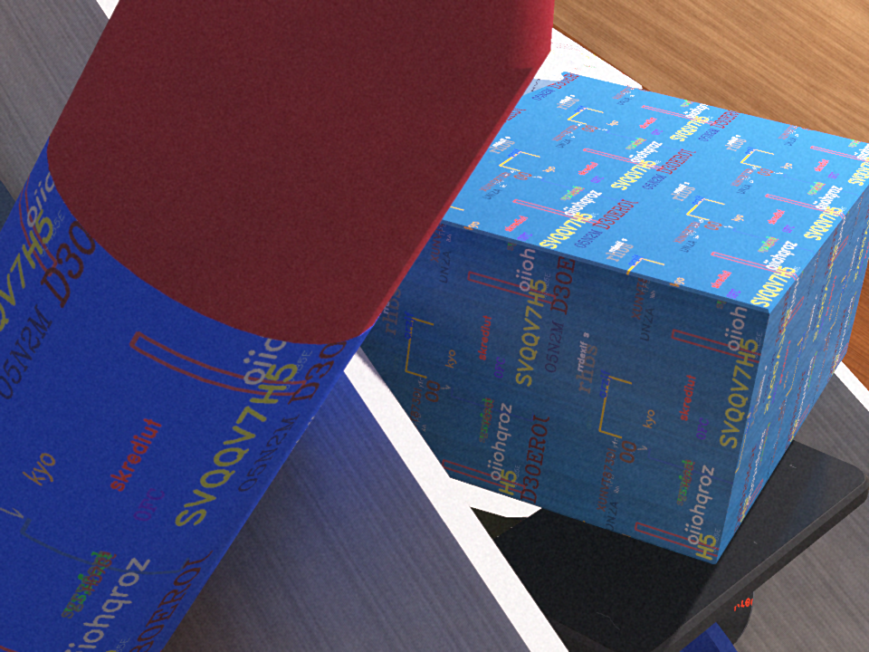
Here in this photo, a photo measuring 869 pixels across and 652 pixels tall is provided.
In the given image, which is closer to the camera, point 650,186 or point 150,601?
point 150,601

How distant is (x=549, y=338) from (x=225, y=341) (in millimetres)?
121

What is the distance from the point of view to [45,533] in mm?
416

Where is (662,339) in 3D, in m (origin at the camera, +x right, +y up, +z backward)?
(0.060, -0.003, -0.468)

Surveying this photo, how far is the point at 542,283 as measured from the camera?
0.478 m

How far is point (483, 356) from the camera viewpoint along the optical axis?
1.617ft

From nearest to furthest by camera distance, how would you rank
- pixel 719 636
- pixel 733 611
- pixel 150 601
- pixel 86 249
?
pixel 86 249 → pixel 150 601 → pixel 719 636 → pixel 733 611

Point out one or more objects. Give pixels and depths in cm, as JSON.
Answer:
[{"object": "box", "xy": [631, 309], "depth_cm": 46.9}]

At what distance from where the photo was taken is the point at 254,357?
394 millimetres

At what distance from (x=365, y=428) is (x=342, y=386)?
0.57 inches

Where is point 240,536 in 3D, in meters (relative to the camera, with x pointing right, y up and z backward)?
(-0.054, -0.059, -0.496)

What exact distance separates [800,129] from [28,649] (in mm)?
315

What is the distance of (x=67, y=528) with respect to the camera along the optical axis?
16.32 inches

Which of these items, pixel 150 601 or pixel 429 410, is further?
pixel 429 410

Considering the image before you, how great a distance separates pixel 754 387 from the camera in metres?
0.463

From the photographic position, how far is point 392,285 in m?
0.407

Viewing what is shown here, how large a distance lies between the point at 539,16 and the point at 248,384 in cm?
10.4

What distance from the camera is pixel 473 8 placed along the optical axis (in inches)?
14.11
